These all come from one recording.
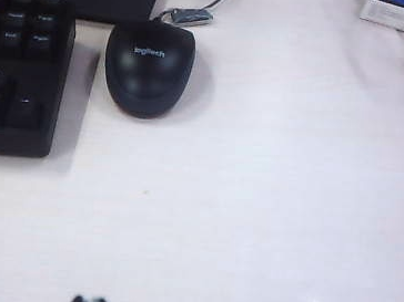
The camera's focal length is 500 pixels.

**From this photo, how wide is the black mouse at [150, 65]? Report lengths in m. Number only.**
0.059

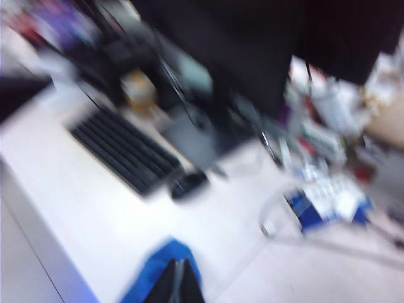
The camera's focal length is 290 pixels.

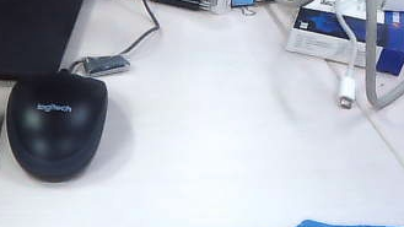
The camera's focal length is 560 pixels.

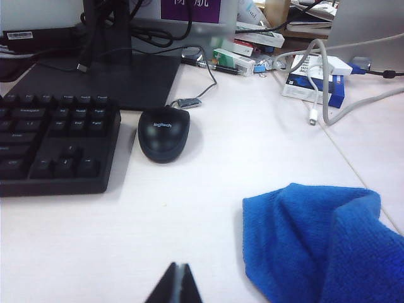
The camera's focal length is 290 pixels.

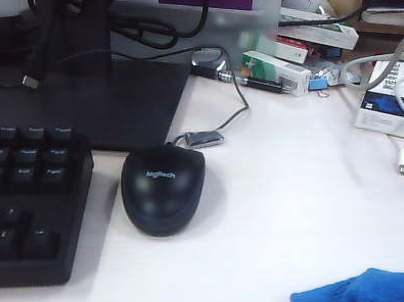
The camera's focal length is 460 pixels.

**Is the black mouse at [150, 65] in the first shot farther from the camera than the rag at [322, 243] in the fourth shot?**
yes

